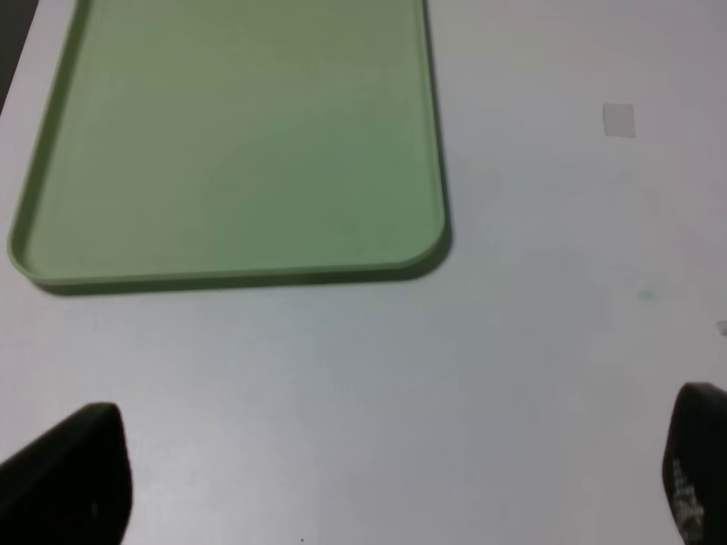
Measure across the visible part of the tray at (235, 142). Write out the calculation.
Real size ~ 27.6 cm
Edges: (36, 145), (437, 145)
Size in pixels = 437 - 36 = 401 px
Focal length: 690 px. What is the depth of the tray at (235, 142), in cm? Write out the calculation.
Depth = focal length * real size / size in pixels = 690 * 27.6 / 401 = 47.5 cm
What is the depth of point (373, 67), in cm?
50.7
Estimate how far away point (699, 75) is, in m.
0.49
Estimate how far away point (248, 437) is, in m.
0.36
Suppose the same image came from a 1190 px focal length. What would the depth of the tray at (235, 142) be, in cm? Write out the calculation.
Depth = focal length * real size / size in pixels = 1190 * 27.6 / 401 = 81.9 cm
